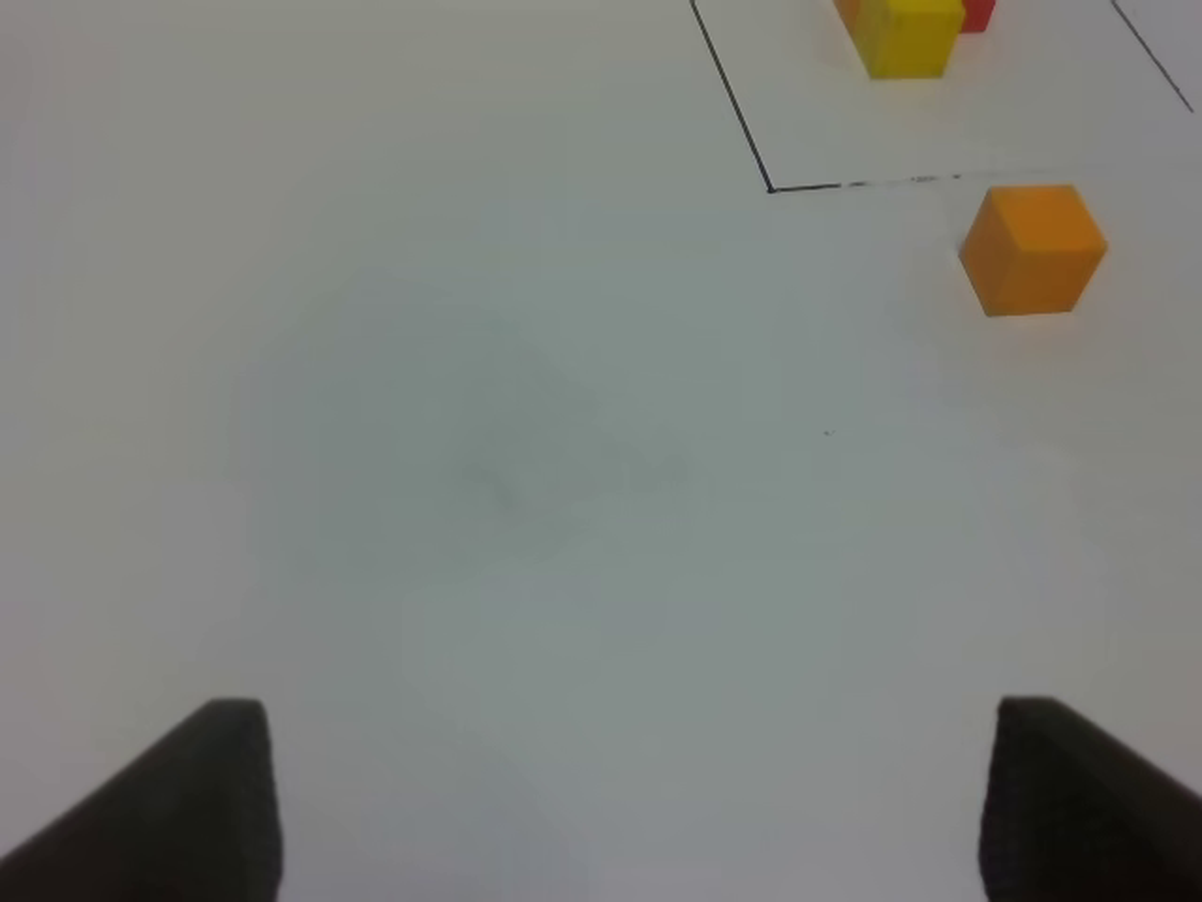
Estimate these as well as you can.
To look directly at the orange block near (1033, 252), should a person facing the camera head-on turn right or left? left
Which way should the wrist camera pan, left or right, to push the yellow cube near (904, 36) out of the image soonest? left
